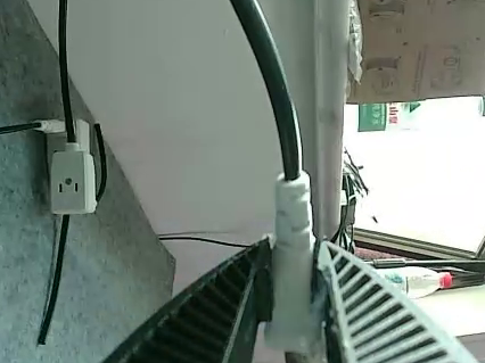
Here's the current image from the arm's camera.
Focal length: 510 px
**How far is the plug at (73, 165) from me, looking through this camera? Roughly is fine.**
Roughly 41 cm.

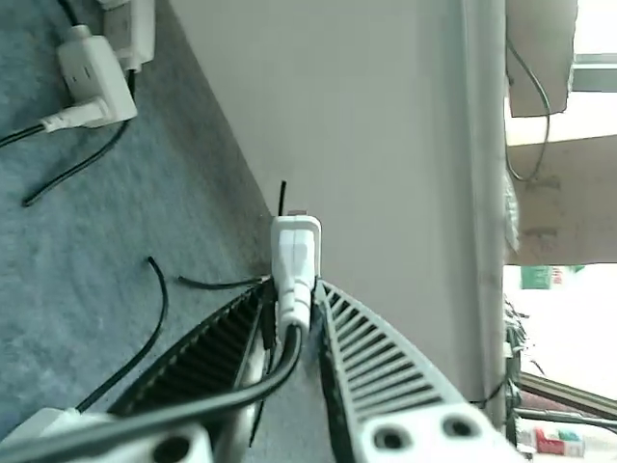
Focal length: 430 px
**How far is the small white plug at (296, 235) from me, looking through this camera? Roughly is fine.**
Roughly 14 cm.

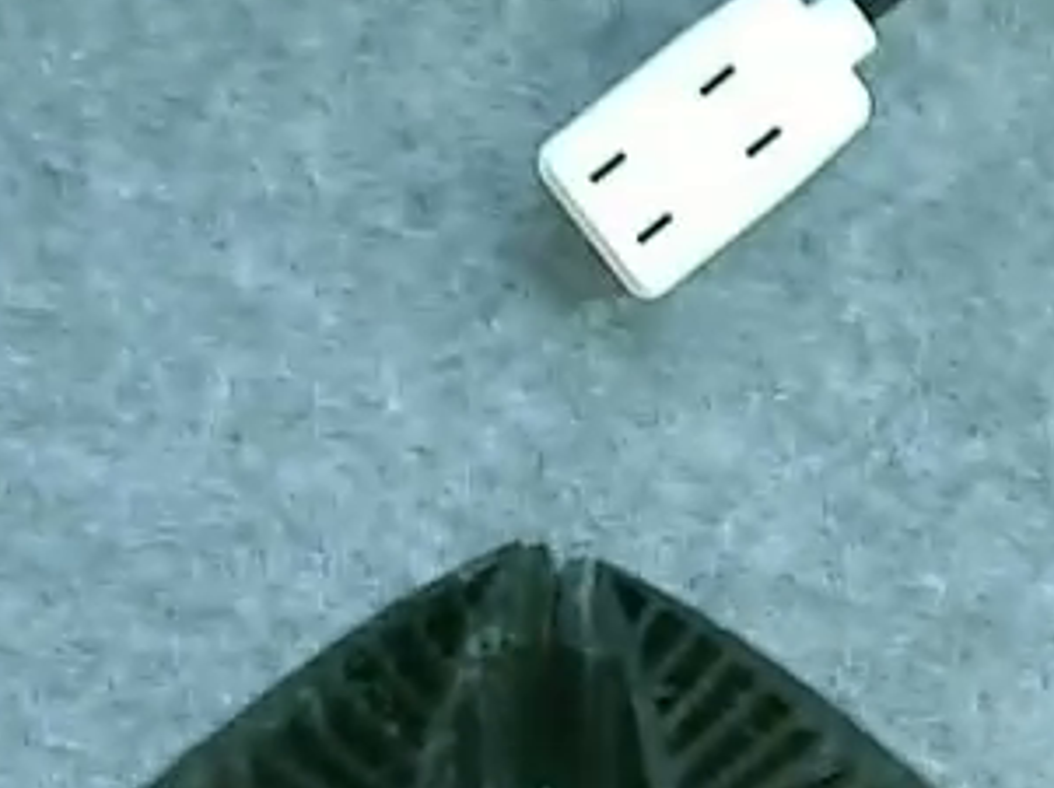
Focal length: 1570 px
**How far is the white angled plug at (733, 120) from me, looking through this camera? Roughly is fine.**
Roughly 24 cm.

